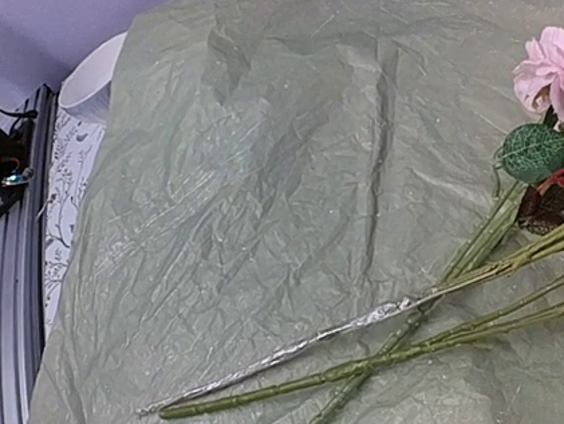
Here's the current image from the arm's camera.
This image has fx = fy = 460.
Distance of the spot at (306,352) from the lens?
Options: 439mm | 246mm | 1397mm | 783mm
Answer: 246mm
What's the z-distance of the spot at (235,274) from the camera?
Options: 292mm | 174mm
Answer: 292mm
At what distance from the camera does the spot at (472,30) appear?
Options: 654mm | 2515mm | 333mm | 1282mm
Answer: 333mm
